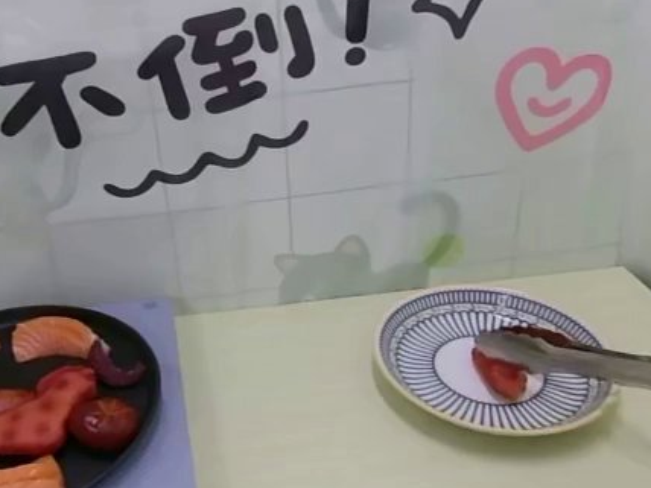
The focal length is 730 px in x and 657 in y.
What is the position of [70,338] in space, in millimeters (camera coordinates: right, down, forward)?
(-225, 93, 633)

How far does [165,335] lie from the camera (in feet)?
2.209

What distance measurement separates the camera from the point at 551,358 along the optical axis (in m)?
0.641

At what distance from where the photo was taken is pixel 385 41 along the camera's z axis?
65.3 cm

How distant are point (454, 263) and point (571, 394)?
195mm

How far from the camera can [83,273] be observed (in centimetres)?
72.1

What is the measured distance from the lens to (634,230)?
0.814m

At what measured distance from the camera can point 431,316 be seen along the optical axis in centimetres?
75.2

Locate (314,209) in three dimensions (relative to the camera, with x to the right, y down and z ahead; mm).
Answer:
(-12, -39, 738)

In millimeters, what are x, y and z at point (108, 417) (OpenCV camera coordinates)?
(-160, 141, 538)

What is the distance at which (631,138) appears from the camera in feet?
2.508

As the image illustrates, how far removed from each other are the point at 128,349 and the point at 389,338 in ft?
0.816

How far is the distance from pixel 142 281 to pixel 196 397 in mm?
144

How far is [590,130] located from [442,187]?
15.7cm

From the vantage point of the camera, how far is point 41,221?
673mm

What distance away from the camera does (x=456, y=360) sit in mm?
709
